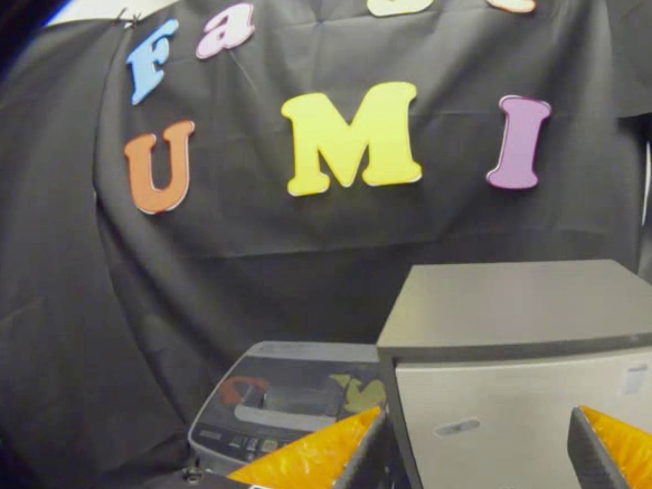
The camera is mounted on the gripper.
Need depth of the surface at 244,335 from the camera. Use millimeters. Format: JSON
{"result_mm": 1127}
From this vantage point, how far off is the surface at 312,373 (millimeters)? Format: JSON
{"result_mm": 654}
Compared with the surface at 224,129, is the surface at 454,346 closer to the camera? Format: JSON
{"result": true}
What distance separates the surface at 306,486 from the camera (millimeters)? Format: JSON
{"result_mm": 88}
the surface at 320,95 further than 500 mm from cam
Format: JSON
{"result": true}
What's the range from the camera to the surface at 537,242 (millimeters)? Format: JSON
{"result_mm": 792}
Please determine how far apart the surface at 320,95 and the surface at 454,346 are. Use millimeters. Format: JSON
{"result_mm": 813}
